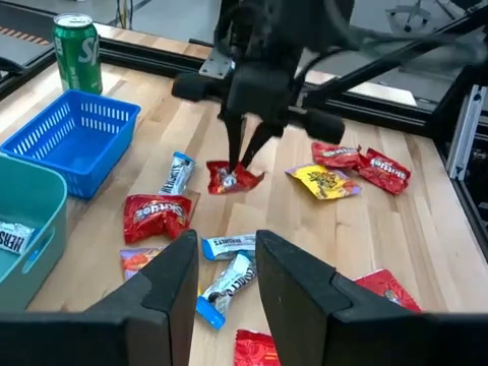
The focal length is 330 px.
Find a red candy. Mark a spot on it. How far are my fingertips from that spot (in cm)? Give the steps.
Where the fingertips would meet: pixel (228, 243), depth ≈ 11.0 cm
Red candy: pixel (158, 214), depth ≈ 36.9 cm
Forward = object depth − fingertip depth = 36.9 − 11.0 = 25.9 cm
Right of the fingertips ≈ -5.5 cm
Down from the fingertips ≈ 1.2 cm
Distance = √(forward² + right² + down²) = √(25.9² + (-5.5)² + 1.2²) = 26.5 cm
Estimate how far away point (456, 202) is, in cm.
47.1
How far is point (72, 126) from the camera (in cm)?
48.3
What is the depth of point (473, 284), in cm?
37.4
